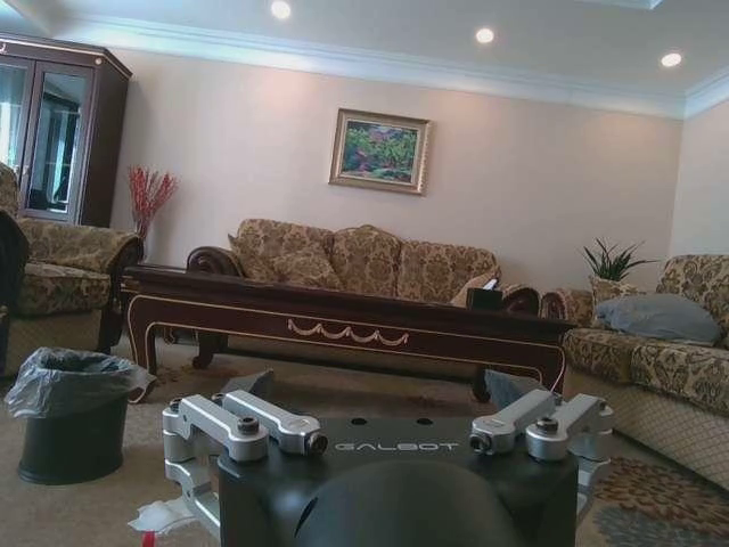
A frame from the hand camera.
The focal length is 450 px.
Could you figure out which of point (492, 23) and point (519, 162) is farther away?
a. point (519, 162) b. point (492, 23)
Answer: a
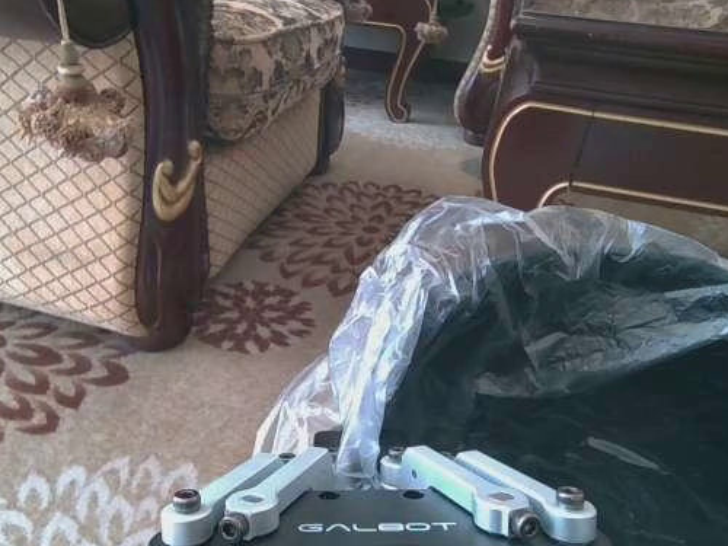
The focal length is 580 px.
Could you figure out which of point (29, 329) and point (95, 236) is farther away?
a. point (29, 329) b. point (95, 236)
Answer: a
